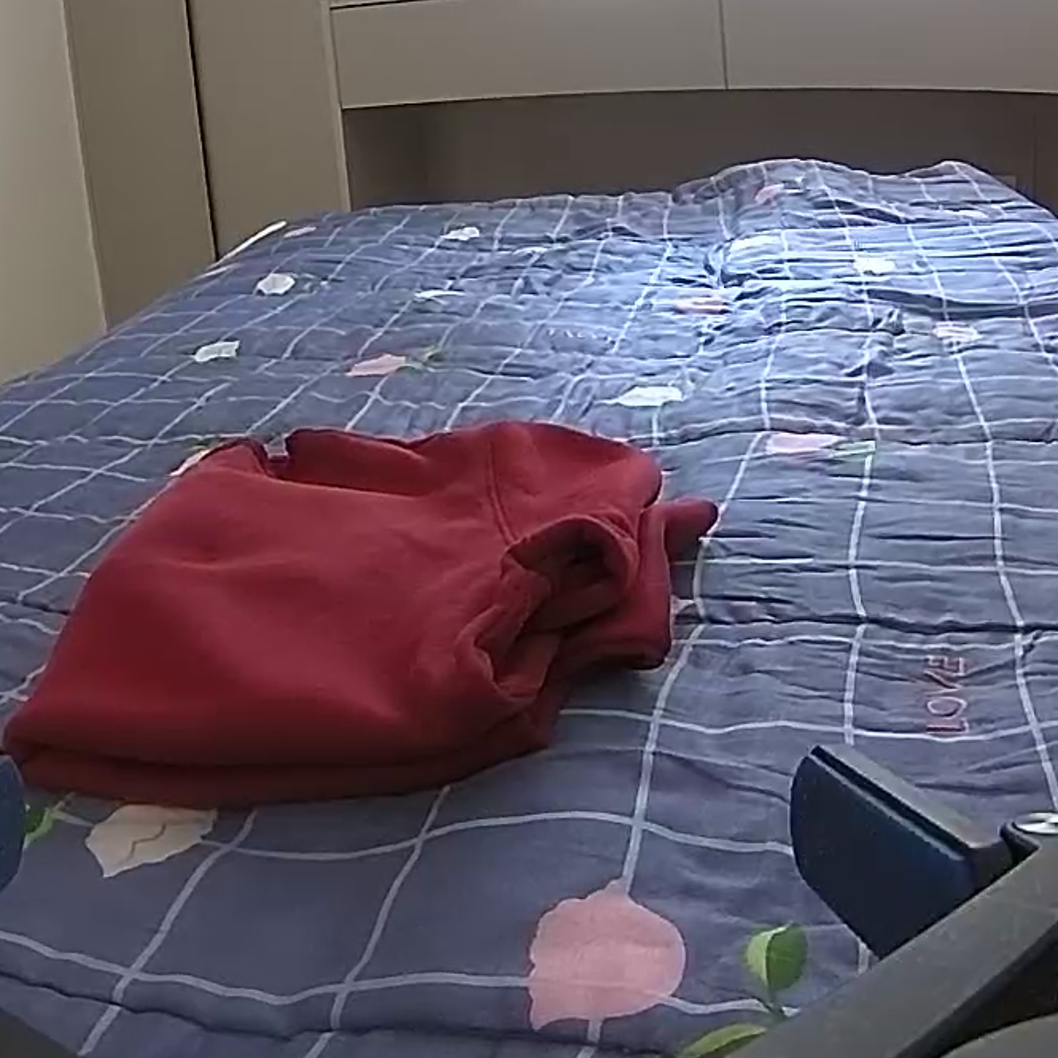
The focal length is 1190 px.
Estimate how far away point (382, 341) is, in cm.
98.0
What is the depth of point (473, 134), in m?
2.372
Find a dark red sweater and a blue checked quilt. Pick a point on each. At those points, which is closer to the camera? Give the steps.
Dark red sweater: pixel (326, 618), depth ≈ 44.9 cm
Blue checked quilt: pixel (1015, 552), depth ≈ 49.5 cm
Comparison: 44.9 < 49.5
Closer to the camera: dark red sweater
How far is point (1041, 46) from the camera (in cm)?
173.9
